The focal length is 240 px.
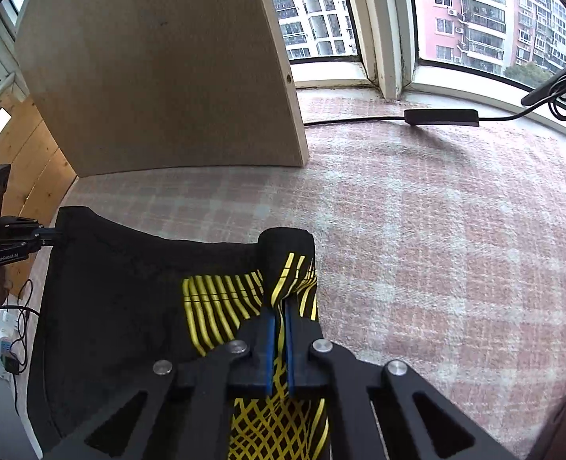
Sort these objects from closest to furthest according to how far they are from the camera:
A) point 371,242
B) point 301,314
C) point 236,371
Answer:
1. point 236,371
2. point 301,314
3. point 371,242

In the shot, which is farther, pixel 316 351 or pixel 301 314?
pixel 301 314

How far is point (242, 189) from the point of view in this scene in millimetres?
174

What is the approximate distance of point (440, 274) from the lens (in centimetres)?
10.5

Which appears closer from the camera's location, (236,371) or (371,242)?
(236,371)

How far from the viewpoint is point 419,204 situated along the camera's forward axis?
0.418ft

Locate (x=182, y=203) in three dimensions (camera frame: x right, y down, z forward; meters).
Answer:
(-0.083, -0.022, 0.188)

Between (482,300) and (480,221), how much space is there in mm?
47

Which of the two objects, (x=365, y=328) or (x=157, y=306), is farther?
(x=157, y=306)

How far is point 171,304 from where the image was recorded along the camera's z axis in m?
0.136

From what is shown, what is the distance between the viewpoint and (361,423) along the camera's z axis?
44 mm

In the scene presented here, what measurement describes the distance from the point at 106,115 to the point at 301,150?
0.600 feet

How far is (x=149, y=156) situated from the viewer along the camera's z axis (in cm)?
21.1

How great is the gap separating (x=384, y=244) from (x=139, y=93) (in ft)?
0.655

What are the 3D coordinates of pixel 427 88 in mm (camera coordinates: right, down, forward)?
(133, -131, 166)

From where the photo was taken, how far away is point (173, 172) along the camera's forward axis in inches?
8.45

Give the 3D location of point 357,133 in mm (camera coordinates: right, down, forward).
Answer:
(57, -73, 169)

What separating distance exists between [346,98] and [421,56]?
97 mm

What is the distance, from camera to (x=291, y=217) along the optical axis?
0.149 metres

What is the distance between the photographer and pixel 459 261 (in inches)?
4.10

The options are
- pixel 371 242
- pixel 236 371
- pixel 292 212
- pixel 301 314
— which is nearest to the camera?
pixel 236 371

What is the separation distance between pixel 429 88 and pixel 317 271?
195 millimetres

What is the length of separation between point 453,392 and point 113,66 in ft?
0.945
